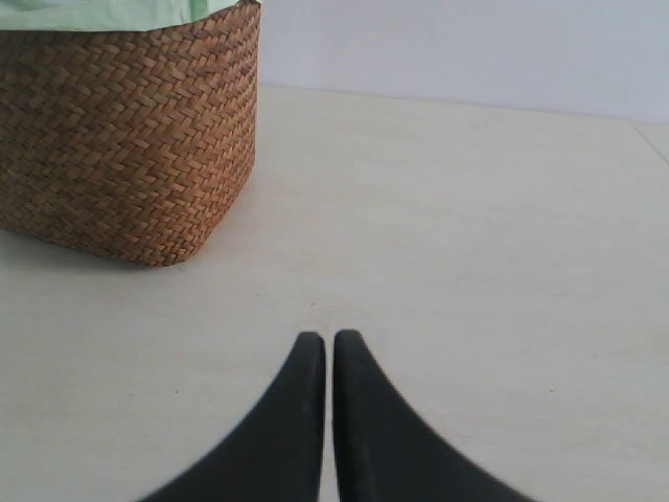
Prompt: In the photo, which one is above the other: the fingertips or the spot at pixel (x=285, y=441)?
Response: In the photo, the fingertips are above the spot at pixel (x=285, y=441).

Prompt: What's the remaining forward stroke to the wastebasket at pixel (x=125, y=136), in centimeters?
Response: Approximately 19.9 centimeters.

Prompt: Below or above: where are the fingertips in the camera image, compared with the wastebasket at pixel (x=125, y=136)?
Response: The fingertips appear below the wastebasket at pixel (x=125, y=136) in the camera image.

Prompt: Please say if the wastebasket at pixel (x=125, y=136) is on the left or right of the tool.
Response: Left, judging by the image.

